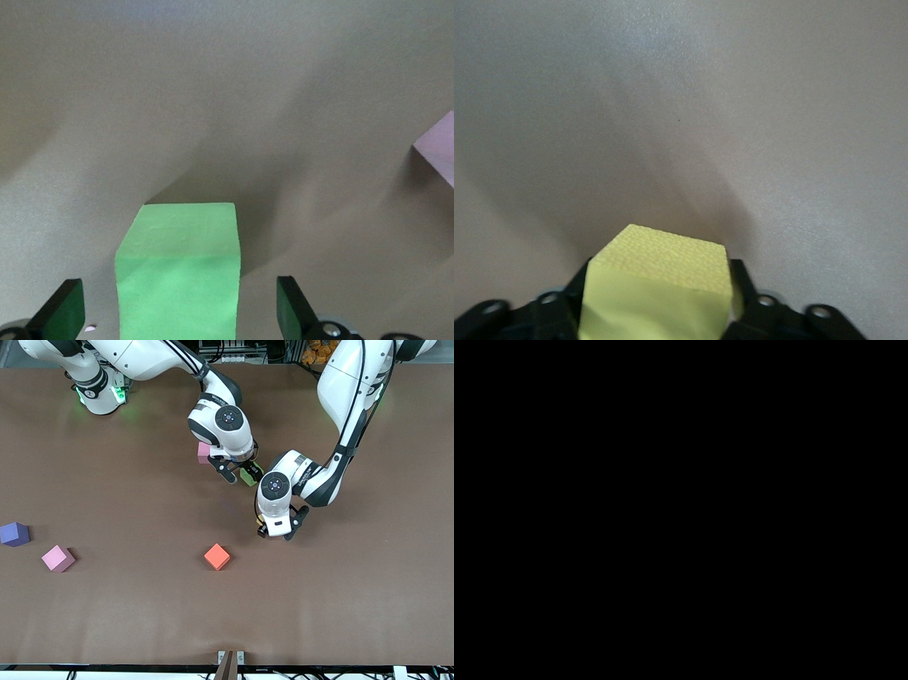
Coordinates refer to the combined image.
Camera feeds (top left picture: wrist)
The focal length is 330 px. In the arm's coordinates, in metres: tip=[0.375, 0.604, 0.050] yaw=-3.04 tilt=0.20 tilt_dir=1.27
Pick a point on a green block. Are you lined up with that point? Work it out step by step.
Green block: pixel (177, 275)
Spot straight below the gripper: (181, 281)
Offset right in the image ≈ 0.000 m
Offset up in the image ≈ 0.014 m
Image right, in the arm's axes = (cos(yaw), sin(yaw)) = (cos(-3.04), sin(-3.04)) = (-0.995, -0.101)
Image up, in the arm's axes = (-sin(yaw), cos(yaw)) = (0.101, -0.995)
Move = offset right · image right + offset up · image up = 0.000 · (-0.995, -0.101) + 0.014 · (0.101, -0.995) = (0.001, -0.014) m
New position = tip + move = (0.375, 0.604) + (0.001, -0.014) = (0.376, 0.590) m
Length of the move = √(0.001² + (-0.014)²) = 0.014 m
Lined up (within 0.02 m)? 0.014 < 0.02, so yes
